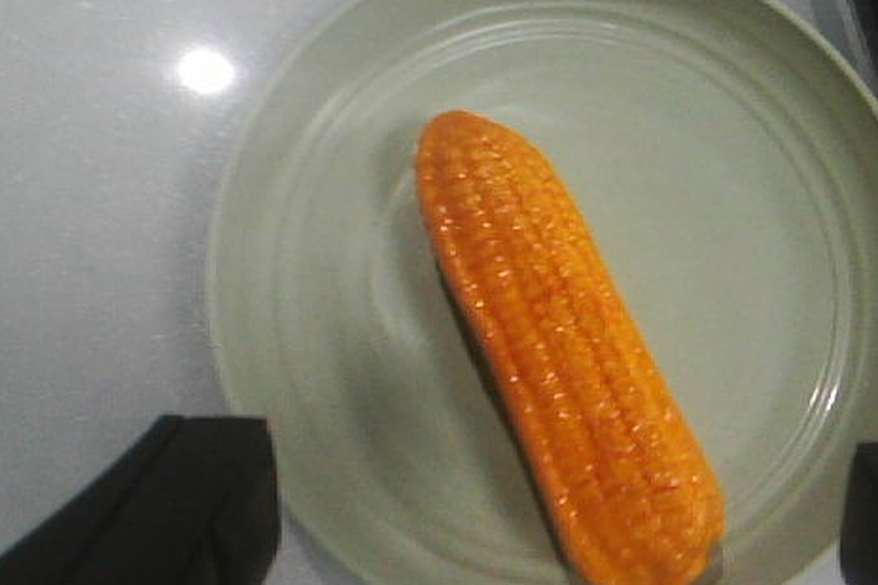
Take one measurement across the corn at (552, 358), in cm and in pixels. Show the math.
Real span ≈ 3.7 cm
Edge pixels: (497, 386), (631, 319)
Span in pixels = √((631 − 497)² + (386 − 319)²) = 150 px
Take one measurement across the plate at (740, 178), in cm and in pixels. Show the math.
Real span ≈ 19.6 cm
Edge pixels: (361, 576), (776, 7)
Span in pixels = √((776 − 361)² + (576 − 7)²) = 704 px
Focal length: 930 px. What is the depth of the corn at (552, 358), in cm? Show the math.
Distance = focal length × real span ÷ span in pixels = 930 × 3.7 ÷ 150 = 22.9 cm
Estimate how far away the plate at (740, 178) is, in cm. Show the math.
Distance = focal length × real span ÷ span in pixels = 930 × 19.6 ÷ 704 = 25.9 cm
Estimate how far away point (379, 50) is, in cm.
26.8
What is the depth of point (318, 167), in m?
0.260
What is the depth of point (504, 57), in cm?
28.2
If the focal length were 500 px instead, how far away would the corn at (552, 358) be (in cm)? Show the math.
Distance = focal length × real span ÷ span in pixels = 500 × 3.7 ÷ 150 = 12.3 cm
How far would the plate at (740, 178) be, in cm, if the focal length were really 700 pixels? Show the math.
Distance = focal length × real span ÷ span in pixels = 700 × 19.6 ÷ 704 = 19.5 cm
